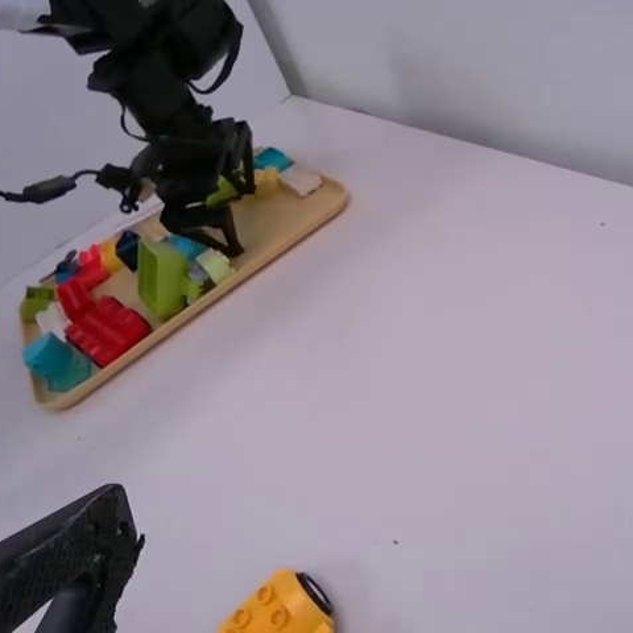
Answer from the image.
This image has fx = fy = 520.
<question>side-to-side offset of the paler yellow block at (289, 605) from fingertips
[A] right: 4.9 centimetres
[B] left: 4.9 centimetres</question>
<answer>[B] left: 4.9 centimetres</answer>
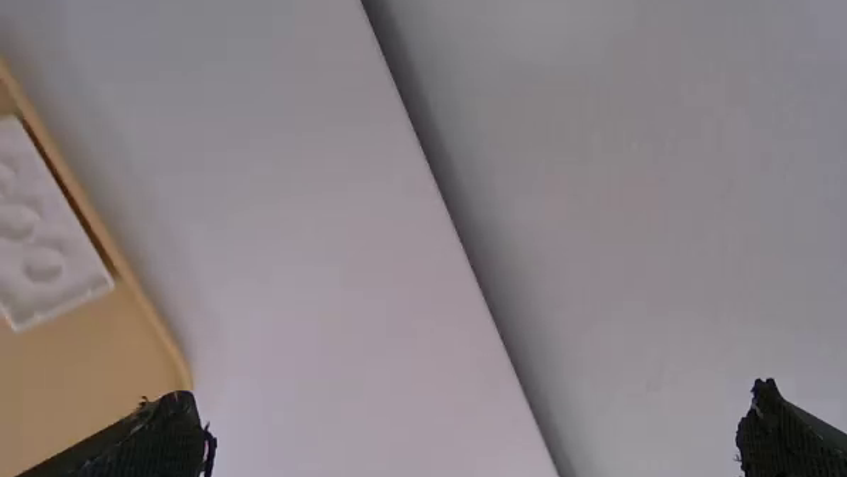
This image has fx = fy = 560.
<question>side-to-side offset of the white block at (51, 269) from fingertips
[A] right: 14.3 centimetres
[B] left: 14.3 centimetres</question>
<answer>[B] left: 14.3 centimetres</answer>
